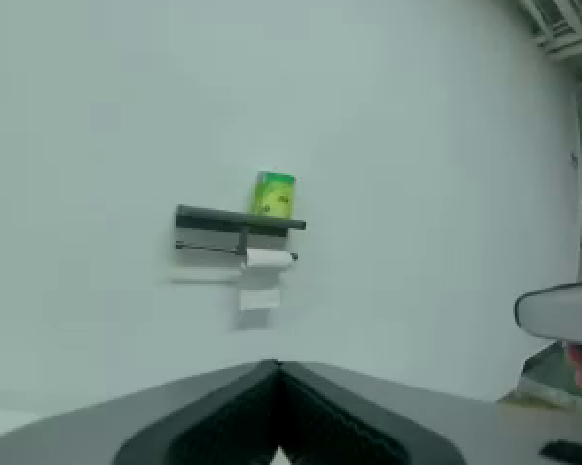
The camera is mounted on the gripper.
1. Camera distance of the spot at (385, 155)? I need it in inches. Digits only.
35.5
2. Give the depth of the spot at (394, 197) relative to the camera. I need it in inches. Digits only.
36.5
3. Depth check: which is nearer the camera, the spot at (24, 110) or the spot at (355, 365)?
spot at (24, 110)
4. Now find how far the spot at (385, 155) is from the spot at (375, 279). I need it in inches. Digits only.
15.5
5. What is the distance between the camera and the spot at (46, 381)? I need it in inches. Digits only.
21.0
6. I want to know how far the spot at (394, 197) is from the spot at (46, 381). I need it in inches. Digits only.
43.4
